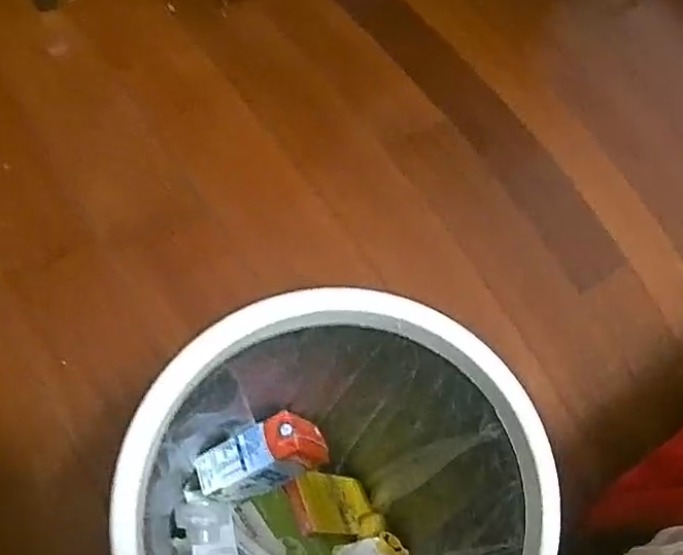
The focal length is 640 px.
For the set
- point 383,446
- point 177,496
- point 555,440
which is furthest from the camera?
point 555,440

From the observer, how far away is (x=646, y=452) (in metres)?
0.696

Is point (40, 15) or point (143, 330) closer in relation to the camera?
point (143, 330)

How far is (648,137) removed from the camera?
0.978 metres

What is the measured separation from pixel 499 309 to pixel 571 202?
23.1 centimetres

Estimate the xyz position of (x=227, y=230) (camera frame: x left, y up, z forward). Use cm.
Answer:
(12.0, 5.1, 66.7)

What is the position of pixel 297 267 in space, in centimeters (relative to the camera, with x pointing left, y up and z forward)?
(4.6, 1.1, 66.9)

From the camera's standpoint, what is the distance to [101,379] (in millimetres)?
558

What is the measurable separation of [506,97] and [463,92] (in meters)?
0.075

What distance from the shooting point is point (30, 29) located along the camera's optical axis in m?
0.739

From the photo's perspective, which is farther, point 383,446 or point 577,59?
point 577,59

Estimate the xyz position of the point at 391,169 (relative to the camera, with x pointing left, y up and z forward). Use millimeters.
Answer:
(-64, 132, 768)

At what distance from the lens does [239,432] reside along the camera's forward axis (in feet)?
1.433

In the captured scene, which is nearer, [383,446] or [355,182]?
[383,446]

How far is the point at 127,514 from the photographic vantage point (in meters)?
0.271

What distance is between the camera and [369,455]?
1.585 ft

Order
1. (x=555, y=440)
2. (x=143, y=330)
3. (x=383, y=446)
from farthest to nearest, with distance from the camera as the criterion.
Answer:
(x=555, y=440)
(x=143, y=330)
(x=383, y=446)

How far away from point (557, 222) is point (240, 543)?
0.585 m

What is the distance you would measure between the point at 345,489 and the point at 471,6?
2.726 ft

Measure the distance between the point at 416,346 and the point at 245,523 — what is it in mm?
211

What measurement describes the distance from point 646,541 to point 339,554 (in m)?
0.257

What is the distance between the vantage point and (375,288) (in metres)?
0.684

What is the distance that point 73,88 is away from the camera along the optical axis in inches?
27.84
